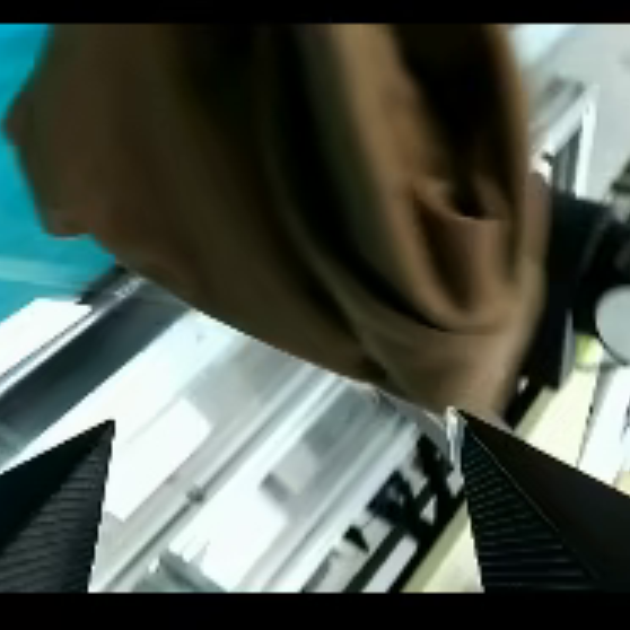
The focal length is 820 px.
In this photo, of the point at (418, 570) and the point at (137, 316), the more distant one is the point at (418, 570).
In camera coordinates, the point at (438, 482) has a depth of 70.2cm.
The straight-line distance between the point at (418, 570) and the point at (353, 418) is 24.7cm.
